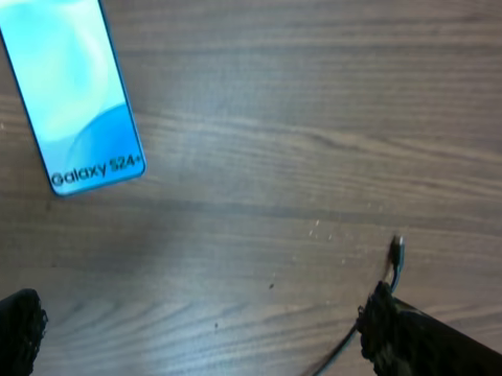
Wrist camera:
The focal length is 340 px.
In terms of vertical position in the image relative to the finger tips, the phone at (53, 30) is further up.
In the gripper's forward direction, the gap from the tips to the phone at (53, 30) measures 8 inches.
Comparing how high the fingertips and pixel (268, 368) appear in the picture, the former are higher.
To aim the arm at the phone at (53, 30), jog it 4 inches to the left and 3 inches up.
